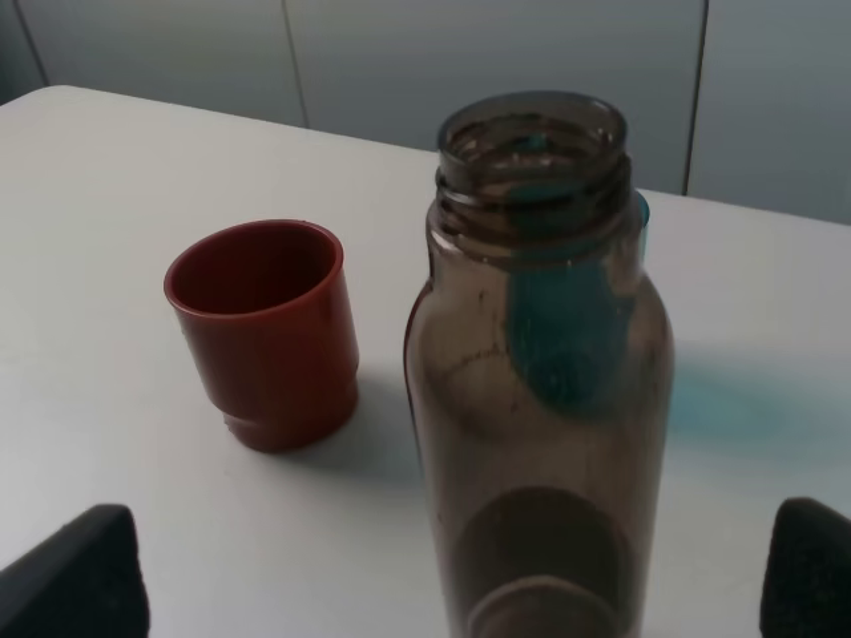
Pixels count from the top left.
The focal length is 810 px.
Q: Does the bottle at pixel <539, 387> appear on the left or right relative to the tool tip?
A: right
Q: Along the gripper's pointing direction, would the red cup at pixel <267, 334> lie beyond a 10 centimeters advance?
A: yep
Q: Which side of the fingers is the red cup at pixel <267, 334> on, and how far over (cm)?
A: left 6 centimeters
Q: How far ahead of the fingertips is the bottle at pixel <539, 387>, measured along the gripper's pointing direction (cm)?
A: 6 centimeters
